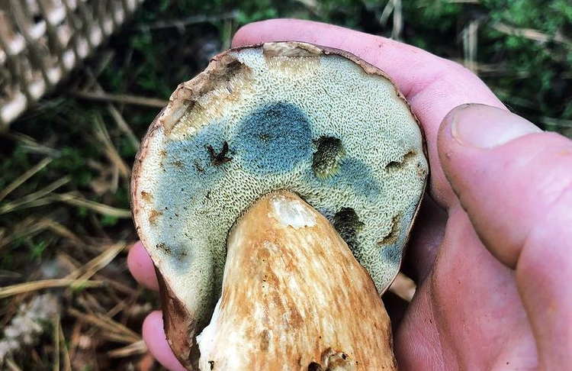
How wide is the mushroom cap, so I know how far to open the claw? Report lengths in cm.
Answer:
6.3 cm
The mushroom cap is how far from the camera? Report lengths in cm.
Answer:
16.5 cm
